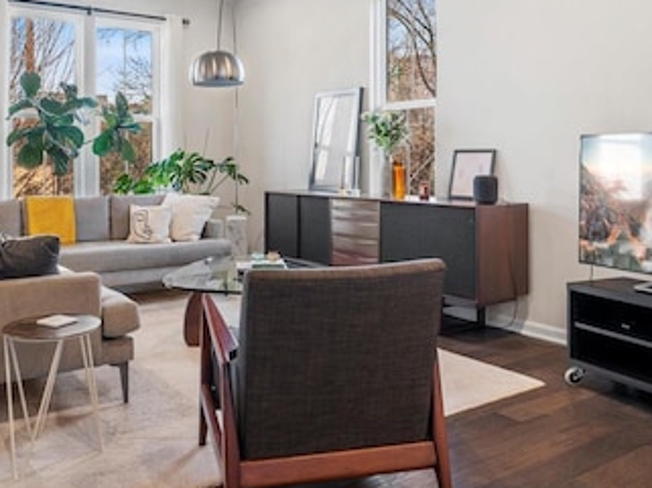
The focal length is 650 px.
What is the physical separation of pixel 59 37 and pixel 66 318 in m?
4.52

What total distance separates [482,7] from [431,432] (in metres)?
3.35

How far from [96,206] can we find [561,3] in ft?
13.5

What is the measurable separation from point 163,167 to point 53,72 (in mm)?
1468

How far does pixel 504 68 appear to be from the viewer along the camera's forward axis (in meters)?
4.48

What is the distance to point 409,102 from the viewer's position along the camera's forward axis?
533cm

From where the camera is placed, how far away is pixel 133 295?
550 cm

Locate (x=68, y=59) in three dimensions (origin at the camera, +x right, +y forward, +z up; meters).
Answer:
(-2.64, 6.19, 1.88)

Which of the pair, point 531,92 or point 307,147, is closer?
point 531,92

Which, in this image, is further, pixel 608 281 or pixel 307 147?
pixel 307 147

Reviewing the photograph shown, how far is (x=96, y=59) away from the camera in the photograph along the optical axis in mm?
6318

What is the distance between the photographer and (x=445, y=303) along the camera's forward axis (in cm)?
464

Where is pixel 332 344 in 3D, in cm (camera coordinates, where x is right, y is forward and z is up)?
(1, 199, -29)

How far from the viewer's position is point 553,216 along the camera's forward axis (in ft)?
14.2

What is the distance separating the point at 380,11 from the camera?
5.48m

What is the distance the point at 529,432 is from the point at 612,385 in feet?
2.93

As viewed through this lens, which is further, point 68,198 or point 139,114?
point 139,114

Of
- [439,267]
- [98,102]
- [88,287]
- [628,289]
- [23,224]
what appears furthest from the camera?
[98,102]

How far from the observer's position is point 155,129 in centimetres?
683

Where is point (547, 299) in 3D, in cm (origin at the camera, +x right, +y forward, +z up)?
(142, 444, -33)

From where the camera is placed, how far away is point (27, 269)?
2819mm

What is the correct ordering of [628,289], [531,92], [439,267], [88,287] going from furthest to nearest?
[531,92] > [628,289] > [88,287] > [439,267]

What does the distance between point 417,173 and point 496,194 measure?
1044 mm
